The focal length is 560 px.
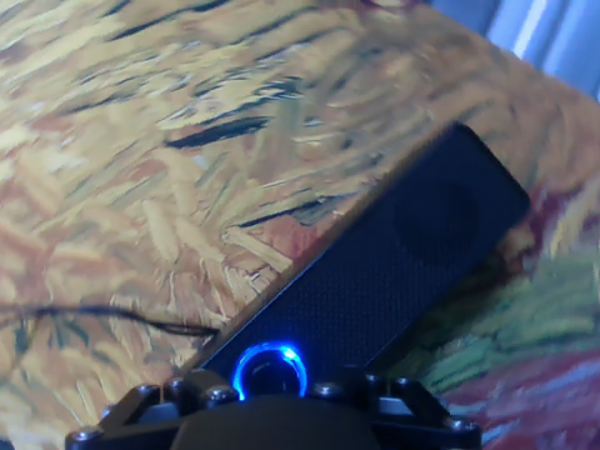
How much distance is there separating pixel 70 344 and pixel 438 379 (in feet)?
0.705

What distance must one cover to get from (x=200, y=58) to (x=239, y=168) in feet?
0.226

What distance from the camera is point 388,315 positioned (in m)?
0.280

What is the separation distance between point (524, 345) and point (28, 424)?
0.958 ft

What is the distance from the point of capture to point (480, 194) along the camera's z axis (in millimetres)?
283

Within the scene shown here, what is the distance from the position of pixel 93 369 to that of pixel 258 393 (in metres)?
0.113

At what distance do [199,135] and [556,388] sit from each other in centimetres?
26.1

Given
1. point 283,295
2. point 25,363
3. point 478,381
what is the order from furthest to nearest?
point 478,381 > point 25,363 > point 283,295

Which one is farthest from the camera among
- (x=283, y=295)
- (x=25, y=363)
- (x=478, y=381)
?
(x=478, y=381)

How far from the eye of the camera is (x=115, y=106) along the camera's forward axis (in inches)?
12.89

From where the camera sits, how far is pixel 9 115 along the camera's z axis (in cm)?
32.2

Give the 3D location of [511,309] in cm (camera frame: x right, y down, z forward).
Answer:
(12.7, 5.0, 34.3)

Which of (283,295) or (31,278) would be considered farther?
(31,278)

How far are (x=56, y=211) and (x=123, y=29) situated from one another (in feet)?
0.372

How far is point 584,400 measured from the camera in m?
0.346

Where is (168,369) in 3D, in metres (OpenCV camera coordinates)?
(-0.076, 0.084, 0.326)

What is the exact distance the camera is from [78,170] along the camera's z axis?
1.065 ft

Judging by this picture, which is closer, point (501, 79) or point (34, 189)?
point (34, 189)

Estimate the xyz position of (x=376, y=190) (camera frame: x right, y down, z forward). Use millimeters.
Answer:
(42, -19, 307)

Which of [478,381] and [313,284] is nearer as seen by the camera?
[313,284]

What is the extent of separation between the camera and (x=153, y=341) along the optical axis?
325mm

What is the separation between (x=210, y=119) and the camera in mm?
331

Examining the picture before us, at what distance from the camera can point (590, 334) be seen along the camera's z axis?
34.7 centimetres
